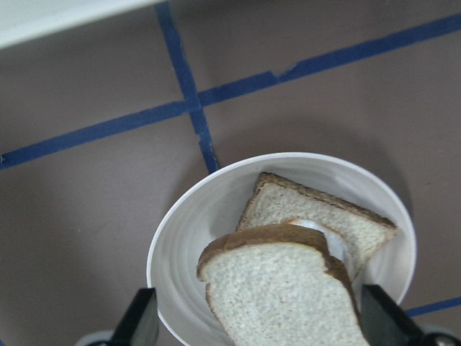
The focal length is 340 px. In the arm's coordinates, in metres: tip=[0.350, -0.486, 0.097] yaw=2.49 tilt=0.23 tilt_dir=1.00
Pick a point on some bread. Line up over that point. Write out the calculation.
Bread: pixel (281, 288)
Spot straight below the gripper: (249, 237)
Gap right in the picture ≈ 0.021 m
Gap up in the picture ≈ -0.039 m
Picture right, in the arm's axes = (cos(yaw), sin(yaw)) = (cos(2.49), sin(2.49)) = (-0.795, 0.606)
Picture up, in the arm's axes = (-sin(yaw), cos(yaw)) = (-0.606, -0.795)
Move = gap right · picture right + gap up · picture up = 0.021 · (-0.795, 0.606) + (-0.039) · (-0.606, -0.795) = (0.007, 0.044) m
New position = tip + move = (0.350, -0.486) + (0.007, 0.044) = (0.357, -0.442) m
Length of the move = √(0.007² + 0.044²) = 0.045 m
Lined up before moving (within 0.02 m)? 0.045 ≥ 0.02, so no
